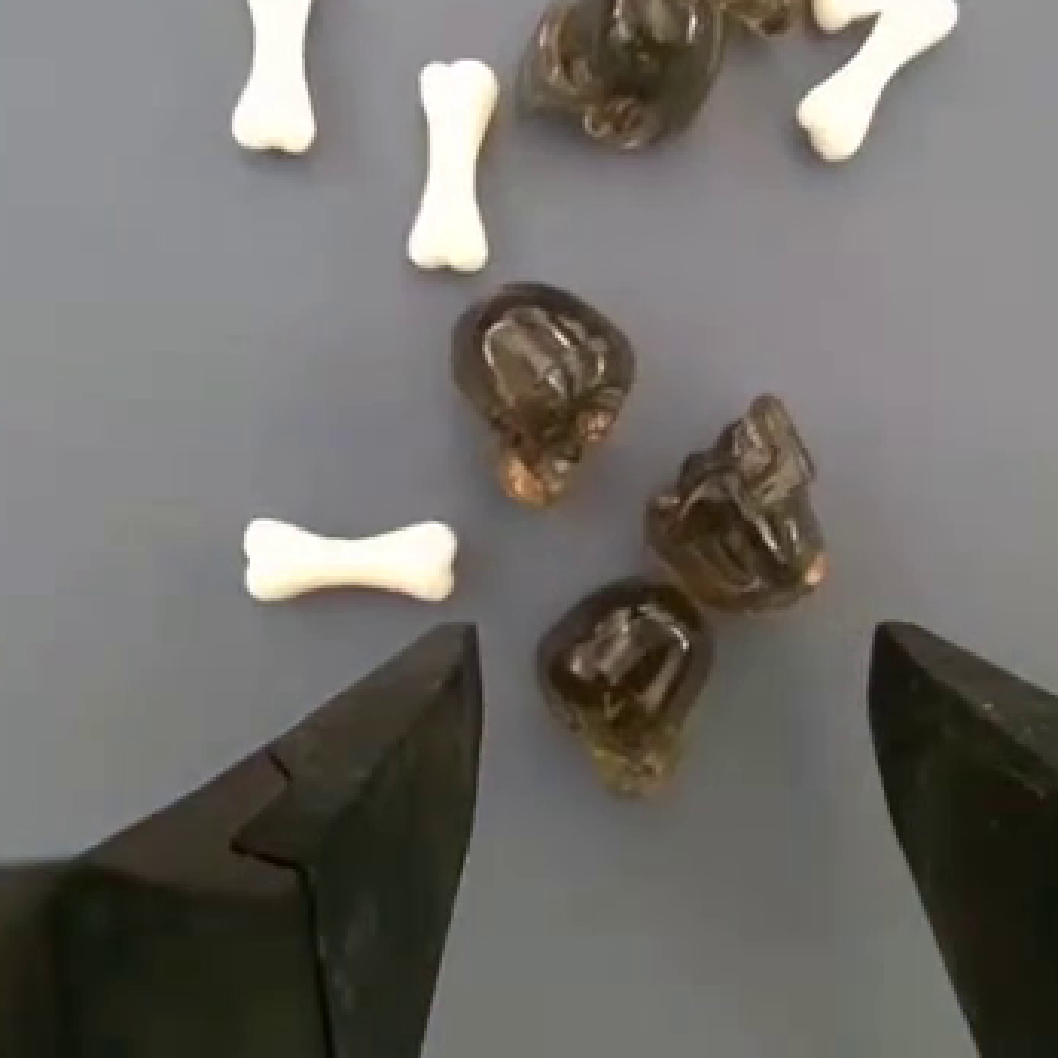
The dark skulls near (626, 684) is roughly 0.019 m across.
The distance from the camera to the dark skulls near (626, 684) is 0.110 m.
